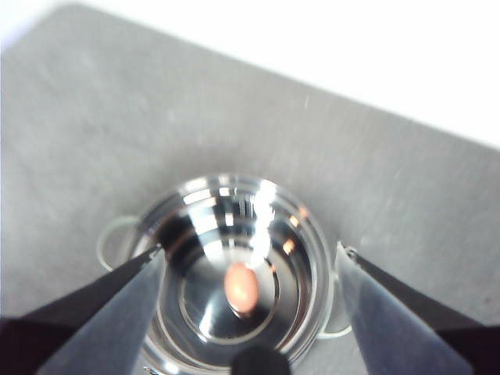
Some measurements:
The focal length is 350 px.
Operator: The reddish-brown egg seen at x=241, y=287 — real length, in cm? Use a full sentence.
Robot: Based on the photo, the length of the reddish-brown egg seen at x=241, y=287 is estimated at 6.6 cm.
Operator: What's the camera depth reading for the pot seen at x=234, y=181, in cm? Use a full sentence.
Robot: By my estimate, the pot seen at x=234, y=181 is 43.0 cm from the camera.
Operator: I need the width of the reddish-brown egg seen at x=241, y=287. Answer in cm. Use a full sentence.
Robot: To fit around the reddish-brown egg seen at x=241, y=287, the fingers should spread 4.4 cm.
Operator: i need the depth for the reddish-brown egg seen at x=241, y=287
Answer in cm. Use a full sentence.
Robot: From the lens, the reddish-brown egg seen at x=241, y=287 is about 43.7 cm away.
